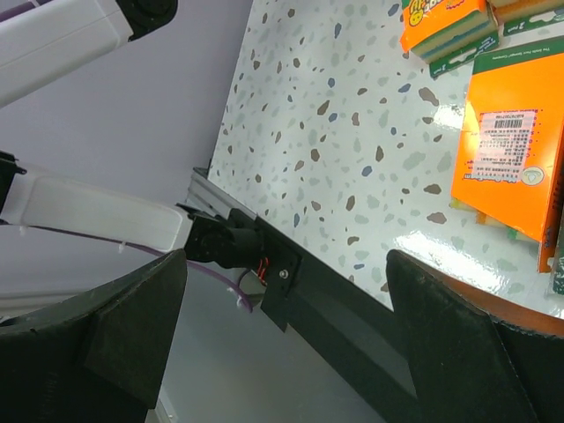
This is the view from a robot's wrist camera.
The camera sees the surface at column 145, row 40 at a depth of 23.9 inches.
The real-world distance between the surface at column 14, row 166 and the surface at column 268, row 382 is approximately 17.0 inches.
The estimated depth of the surface at column 14, row 166 from the camera is 12.7 inches.
From where the picture was taken, the surface at column 63, row 364 is about 2.7 inches away.
The distance from the camera to the surface at column 290, row 325 is 19.9 inches.
